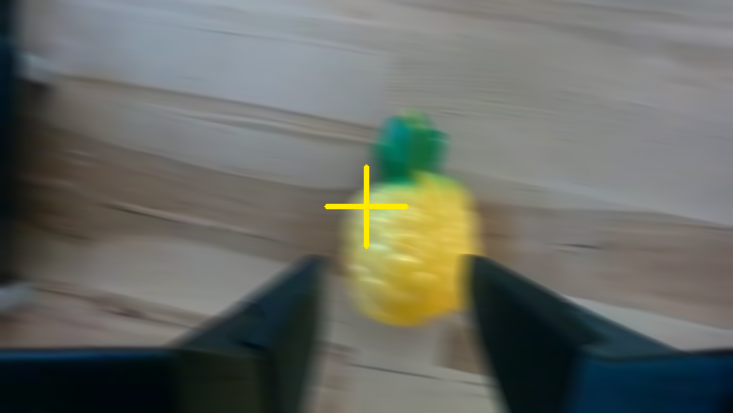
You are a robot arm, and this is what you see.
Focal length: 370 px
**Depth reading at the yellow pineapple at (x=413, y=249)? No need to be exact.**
5 inches

